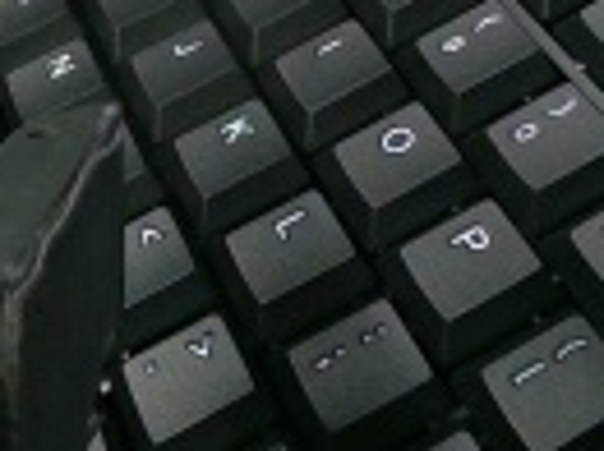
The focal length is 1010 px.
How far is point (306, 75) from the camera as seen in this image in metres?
0.148

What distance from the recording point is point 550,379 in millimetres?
119

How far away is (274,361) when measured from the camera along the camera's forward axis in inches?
5.18

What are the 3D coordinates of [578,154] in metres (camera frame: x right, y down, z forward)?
(0.036, -0.010, 0.132)

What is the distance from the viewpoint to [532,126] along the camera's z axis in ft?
0.445

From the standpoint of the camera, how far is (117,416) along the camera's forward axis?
0.440 feet

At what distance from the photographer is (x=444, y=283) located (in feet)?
0.419

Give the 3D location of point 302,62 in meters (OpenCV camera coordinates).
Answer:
(0.000, -0.025, 0.149)

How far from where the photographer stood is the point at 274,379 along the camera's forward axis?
133 mm

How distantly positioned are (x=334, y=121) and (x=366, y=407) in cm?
4.3

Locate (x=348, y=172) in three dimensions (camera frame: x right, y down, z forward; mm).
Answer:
(6, -8, 138)

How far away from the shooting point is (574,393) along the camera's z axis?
118 millimetres

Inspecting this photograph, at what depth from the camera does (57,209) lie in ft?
0.250

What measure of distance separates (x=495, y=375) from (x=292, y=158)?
42 mm

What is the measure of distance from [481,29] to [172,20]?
0.165 ft
